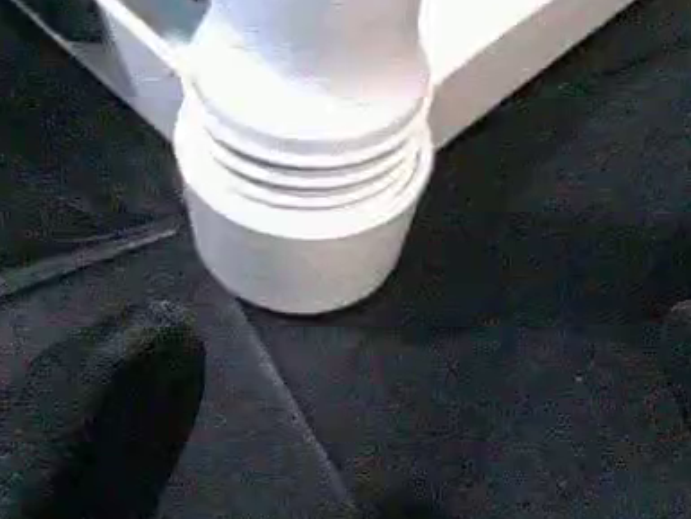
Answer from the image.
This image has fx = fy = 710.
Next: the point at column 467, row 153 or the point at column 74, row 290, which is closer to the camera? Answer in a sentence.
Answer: Pretty sure it's the point at column 74, row 290.
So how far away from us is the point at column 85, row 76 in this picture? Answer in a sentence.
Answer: That's 23.5 cm.
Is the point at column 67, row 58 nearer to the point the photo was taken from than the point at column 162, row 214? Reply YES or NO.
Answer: NO
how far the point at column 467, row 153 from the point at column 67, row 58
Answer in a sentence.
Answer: They're about 13.6 cm apart.
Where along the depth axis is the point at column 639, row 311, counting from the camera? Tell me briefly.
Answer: 21.1 cm.
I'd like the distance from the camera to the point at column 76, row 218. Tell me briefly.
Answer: Around 20.3 cm.
